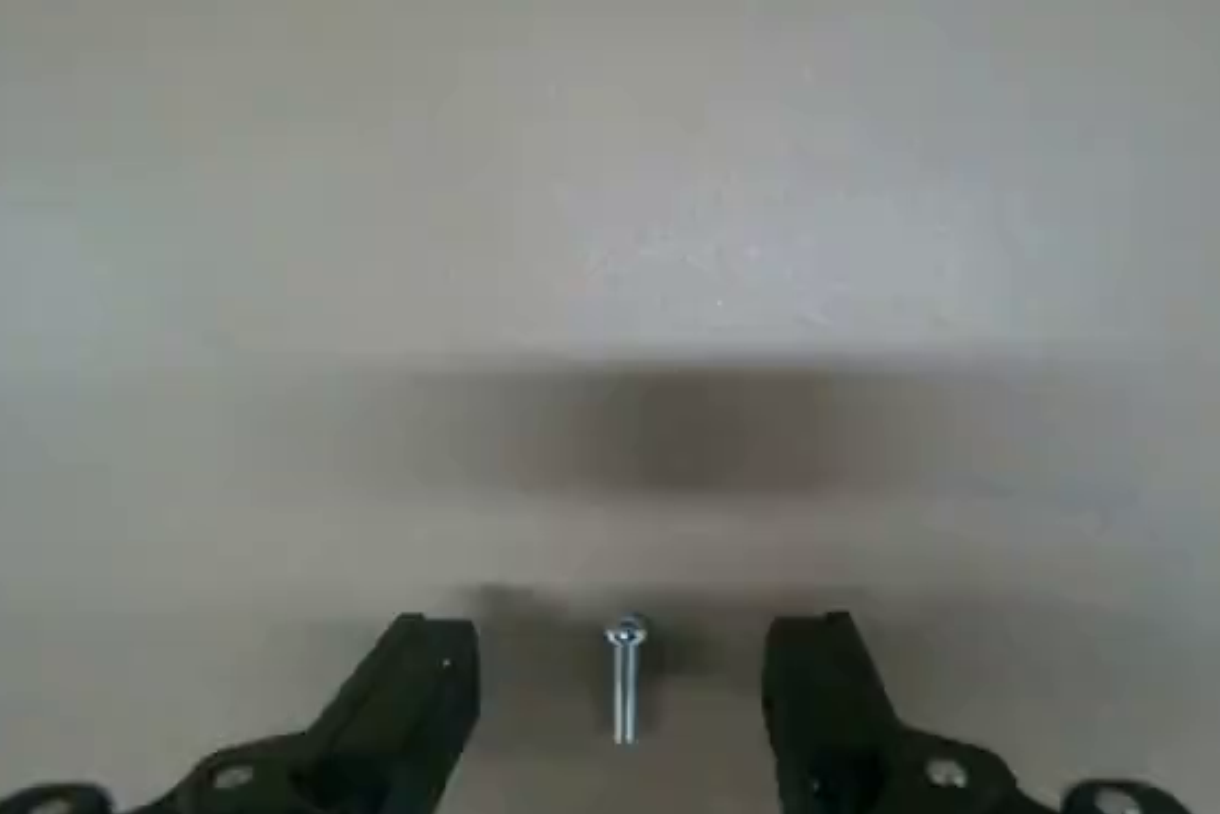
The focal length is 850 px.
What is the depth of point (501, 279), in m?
0.188
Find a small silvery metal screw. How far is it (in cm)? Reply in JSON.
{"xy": [626, 685], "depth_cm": 18.6}
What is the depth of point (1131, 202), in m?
0.177
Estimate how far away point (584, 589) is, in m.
0.189
